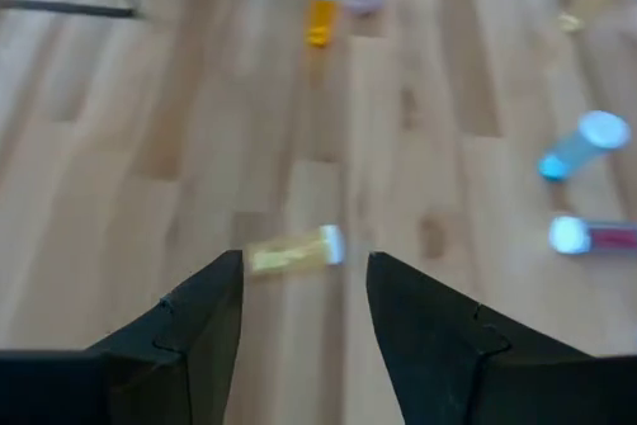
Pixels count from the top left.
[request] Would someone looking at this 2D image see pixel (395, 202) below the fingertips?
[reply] No.
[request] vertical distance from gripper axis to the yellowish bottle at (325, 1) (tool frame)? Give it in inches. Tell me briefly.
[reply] Target offset 3.7 inches up.
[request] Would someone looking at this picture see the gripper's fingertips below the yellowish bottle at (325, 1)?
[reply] Yes.
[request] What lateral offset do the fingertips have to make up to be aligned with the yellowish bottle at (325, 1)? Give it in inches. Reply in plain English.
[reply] 1.2 inches right to line up with the yellowish bottle at (325, 1).
